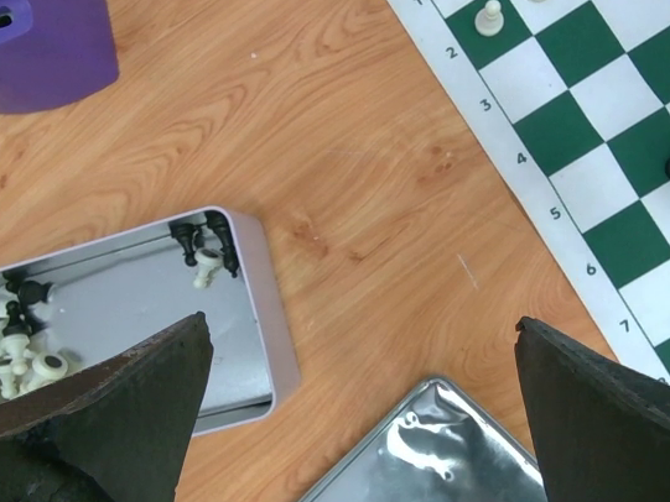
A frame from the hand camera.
Identify whichever of point (x=191, y=16) and point (x=575, y=463) lies farther from the camera. Point (x=191, y=16)
Tell me the distance from the viewpoint to point (x=524, y=114). ~30.1 cm
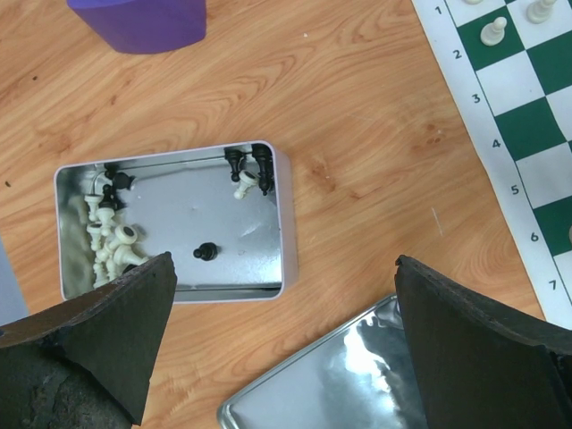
Identify whichever of point (x=6, y=248) and point (x=269, y=367) lies farther from the camera. Point (x=6, y=248)
Tell me the distance from the viewpoint to point (x=520, y=203). ~28.1 cm
